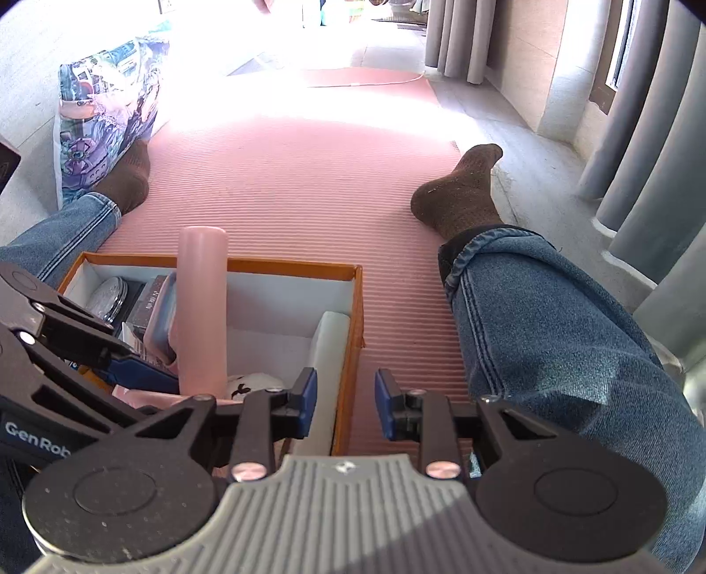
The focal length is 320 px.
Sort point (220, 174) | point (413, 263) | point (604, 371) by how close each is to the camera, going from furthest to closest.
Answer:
1. point (220, 174)
2. point (413, 263)
3. point (604, 371)

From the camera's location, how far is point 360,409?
0.28m

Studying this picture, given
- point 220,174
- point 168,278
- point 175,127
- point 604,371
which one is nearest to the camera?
point 604,371

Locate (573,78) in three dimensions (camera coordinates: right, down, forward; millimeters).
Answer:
(543, -522, 520)

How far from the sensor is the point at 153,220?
0.46m

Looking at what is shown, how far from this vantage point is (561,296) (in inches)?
7.84

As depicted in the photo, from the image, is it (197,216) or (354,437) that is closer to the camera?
(354,437)

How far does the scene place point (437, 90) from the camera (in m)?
0.82

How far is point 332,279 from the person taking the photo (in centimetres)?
24.8

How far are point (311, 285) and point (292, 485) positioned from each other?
21.0 cm

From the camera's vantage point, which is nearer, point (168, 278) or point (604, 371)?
point (604, 371)

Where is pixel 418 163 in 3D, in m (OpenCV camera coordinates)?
(0.122, -0.228, 0.529)

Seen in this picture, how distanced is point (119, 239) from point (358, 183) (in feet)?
1.30

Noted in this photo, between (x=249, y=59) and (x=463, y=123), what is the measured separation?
3.434 feet

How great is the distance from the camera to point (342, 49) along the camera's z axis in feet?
4.01

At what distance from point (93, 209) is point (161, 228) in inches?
5.01

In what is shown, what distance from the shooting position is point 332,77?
84.1 cm

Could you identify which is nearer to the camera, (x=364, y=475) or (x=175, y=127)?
(x=364, y=475)

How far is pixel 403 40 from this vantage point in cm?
144.3

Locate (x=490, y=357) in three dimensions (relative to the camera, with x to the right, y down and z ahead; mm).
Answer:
(99, 43, 212)

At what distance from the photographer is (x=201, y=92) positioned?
83.8cm

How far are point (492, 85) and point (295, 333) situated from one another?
3.674ft

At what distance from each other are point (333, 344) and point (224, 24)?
128.5cm
